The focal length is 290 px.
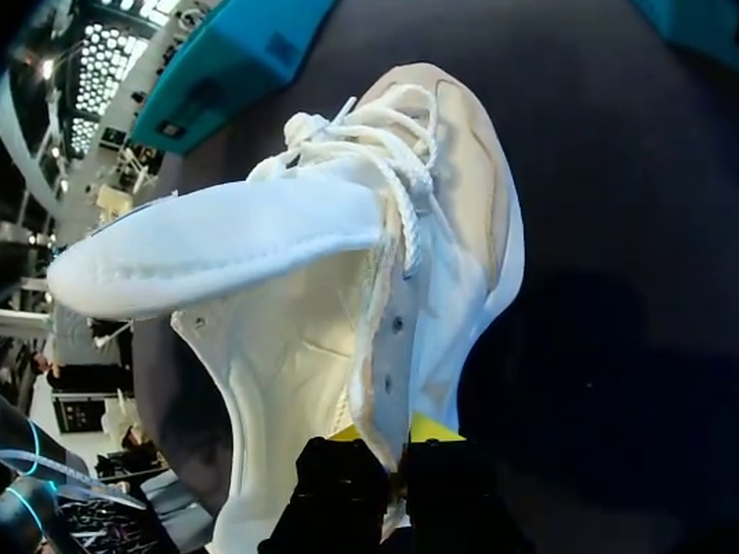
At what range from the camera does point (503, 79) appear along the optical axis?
0.527 ft

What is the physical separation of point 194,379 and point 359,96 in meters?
0.386

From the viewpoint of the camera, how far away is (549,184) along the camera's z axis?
0.457 ft

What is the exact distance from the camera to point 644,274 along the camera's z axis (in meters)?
0.103

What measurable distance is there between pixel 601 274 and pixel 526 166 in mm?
77

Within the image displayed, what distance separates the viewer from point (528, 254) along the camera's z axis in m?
0.142

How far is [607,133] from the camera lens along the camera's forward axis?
0.120 m

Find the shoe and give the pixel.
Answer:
(448, 241)

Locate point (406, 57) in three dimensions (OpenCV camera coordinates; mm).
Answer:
(28, -204, 211)

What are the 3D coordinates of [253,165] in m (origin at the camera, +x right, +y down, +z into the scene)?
(-0.135, -0.130, 0.301)

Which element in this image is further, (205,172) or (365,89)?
(205,172)

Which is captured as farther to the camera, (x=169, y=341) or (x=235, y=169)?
(x=169, y=341)

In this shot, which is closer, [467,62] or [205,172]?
[467,62]

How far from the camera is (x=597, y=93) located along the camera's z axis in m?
0.122

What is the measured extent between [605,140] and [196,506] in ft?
2.340

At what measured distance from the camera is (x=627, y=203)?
4.40 inches

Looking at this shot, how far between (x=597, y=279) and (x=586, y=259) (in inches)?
0.50

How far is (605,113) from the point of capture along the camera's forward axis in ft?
0.392
